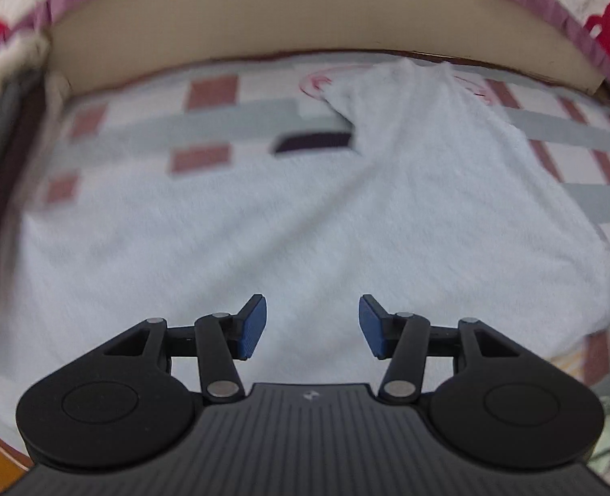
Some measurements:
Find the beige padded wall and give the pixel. (306,31)
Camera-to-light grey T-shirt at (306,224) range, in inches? roughly 9.9 inches
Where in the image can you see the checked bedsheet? (209,91)
